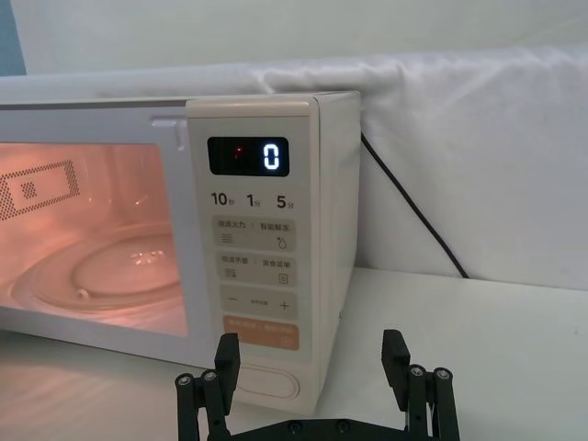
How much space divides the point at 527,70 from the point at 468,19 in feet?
0.515

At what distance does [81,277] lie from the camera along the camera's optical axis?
1.440ft

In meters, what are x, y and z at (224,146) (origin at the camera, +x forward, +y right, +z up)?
(0.224, -0.045, 0.049)

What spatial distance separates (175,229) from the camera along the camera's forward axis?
0.842 feet

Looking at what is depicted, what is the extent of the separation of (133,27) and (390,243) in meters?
0.609

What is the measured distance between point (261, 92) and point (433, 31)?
10.64 inches

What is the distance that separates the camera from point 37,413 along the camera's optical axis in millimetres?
313

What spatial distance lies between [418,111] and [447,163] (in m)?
0.076

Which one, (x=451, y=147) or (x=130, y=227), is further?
(x=130, y=227)

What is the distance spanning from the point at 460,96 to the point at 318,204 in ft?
1.015

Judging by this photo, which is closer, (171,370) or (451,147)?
(171,370)

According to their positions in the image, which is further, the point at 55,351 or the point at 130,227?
the point at 130,227

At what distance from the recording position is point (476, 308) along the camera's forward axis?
44.7 cm

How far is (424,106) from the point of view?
448 mm

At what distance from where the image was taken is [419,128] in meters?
0.459

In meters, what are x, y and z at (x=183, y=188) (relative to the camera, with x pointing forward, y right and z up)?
(0.243, -0.076, 0.025)

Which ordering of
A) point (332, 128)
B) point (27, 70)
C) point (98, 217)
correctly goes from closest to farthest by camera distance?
point (332, 128), point (98, 217), point (27, 70)

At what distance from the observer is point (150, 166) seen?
0.601 metres

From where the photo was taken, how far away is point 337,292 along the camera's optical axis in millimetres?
361

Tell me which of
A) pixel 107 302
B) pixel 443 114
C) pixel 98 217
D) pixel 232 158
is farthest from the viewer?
pixel 98 217

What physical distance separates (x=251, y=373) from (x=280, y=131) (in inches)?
7.41

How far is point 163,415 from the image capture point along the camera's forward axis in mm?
307

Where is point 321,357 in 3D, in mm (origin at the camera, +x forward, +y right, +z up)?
(279, 19, -102)
